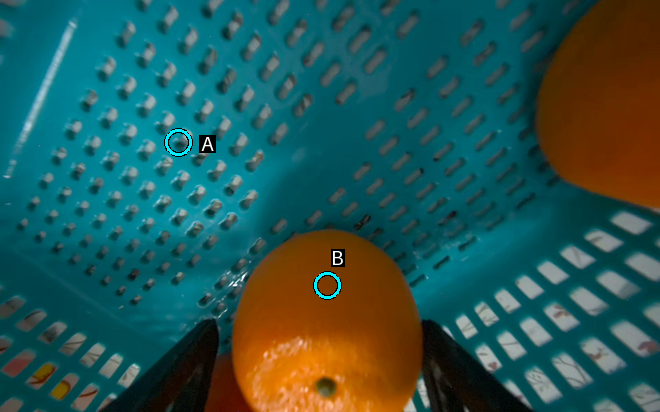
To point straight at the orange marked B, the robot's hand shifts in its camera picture up.
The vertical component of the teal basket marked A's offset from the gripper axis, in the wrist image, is 6.5 centimeters up.
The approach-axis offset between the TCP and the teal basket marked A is 3.5 centimeters.
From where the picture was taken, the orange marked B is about 7.7 centimeters away.
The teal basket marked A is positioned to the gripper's left.
